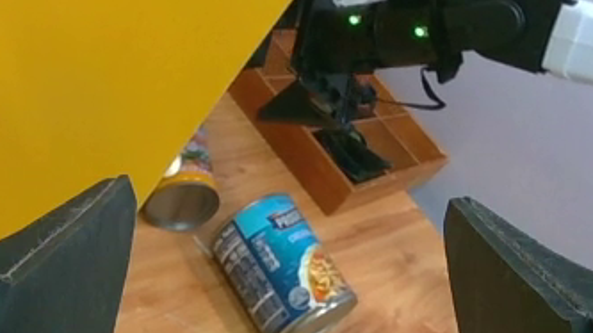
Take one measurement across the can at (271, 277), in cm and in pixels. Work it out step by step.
True size: about 8.1 cm
Endpoints: (239, 299), (320, 246)
Size in pixels = sqrt((320 - 239)^2 + (299 - 246)^2) = 97 px
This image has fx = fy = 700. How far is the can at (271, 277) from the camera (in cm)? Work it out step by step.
Depth = focal length * true size / size in pixels = 700 * 8.1 / 97 = 58.5 cm
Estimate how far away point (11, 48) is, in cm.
32.9
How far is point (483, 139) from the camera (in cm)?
94.8
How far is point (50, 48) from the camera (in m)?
0.329
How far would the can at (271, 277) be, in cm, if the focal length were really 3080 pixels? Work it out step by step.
Depth = focal length * true size / size in pixels = 3080 * 8.1 / 97 = 257.2 cm
